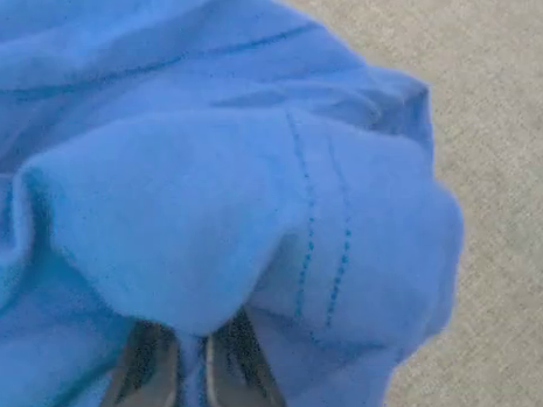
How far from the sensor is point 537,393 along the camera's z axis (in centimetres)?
19.2

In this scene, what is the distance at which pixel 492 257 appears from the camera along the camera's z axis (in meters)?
0.215

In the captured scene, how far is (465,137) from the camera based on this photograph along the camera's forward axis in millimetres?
246

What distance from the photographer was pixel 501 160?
245 mm

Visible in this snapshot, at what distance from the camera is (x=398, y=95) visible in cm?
14.2

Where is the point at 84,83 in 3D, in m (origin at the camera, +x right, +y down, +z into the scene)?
(-0.039, -0.025, 0.120)

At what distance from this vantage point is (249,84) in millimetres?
130

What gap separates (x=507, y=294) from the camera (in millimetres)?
209

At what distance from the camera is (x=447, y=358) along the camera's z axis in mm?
186

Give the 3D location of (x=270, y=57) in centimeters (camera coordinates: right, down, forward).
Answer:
(-0.1, -3.3, 13.5)

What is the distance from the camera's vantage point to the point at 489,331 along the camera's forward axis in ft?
0.648

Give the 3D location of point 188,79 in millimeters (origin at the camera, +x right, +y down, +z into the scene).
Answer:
(-18, -27, 128)
